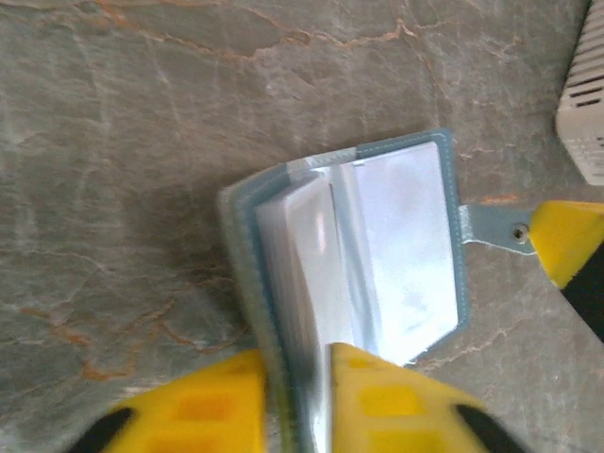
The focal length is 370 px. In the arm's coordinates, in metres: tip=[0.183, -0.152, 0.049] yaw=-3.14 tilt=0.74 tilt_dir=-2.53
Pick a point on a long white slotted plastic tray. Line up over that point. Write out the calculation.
Long white slotted plastic tray: pixel (579, 118)
Spot straight below the gripper: (302, 364)
Offset right in the image ~ 0.243 m
Offset up in the image ~ 0.097 m
Image right, in the arm's axes = (cos(yaw), sin(yaw)) = (cos(-3.14), sin(-3.14)) = (-1.000, -0.002)
Image up, in the arm's axes = (-sin(yaw), cos(yaw)) = (0.002, -1.000)
Move = offset right * image right + offset up * image up = 0.243 * (-1.000, -0.002) + 0.097 * (0.002, -1.000) = (-0.243, -0.097) m
Target = tip + move = (0.183, -0.152) + (-0.243, -0.097) = (-0.060, -0.249) m
Length of the move = sqrt((-0.243)**2 + (-0.097)**2) = 0.262 m
Lined up already (within 0.02 m)? 0.262 >= 0.02, so no
